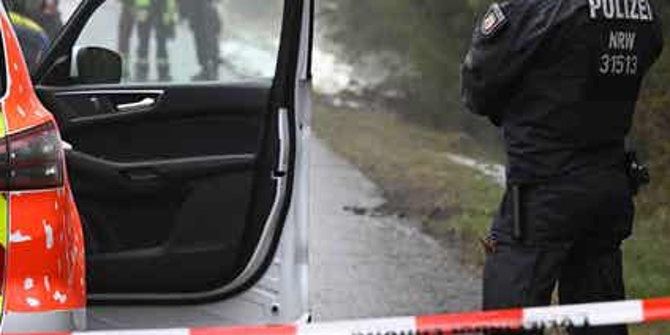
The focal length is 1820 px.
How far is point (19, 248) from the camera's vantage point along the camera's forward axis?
532 cm

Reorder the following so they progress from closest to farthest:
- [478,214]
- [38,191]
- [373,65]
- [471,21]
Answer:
[38,191], [478,214], [471,21], [373,65]

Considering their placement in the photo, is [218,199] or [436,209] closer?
[218,199]

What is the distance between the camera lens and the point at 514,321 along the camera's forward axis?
528cm

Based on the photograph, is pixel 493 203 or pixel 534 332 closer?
pixel 534 332

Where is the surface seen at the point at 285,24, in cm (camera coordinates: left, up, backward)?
(17, 49, -624)

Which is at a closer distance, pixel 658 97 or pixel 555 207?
pixel 555 207

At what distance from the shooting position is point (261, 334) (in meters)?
5.30

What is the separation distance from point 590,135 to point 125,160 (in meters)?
1.93

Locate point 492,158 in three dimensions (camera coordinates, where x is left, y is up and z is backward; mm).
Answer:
(-1768, 98, -20444)

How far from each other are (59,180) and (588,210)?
1624mm

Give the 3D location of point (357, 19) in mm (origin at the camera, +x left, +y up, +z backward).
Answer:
(-324, 2088, -25731)

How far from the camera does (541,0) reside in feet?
18.2

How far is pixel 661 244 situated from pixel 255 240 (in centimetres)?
672

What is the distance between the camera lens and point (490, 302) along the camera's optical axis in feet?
18.7

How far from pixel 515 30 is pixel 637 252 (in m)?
6.82

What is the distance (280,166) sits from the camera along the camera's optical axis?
6.39m

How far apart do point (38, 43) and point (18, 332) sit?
8.96m

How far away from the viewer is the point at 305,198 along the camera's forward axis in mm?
6431

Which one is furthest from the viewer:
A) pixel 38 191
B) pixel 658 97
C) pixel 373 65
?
pixel 373 65

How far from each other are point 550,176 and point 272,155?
1.20m

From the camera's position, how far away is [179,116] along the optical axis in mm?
6854

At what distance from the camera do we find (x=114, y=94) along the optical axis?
683cm
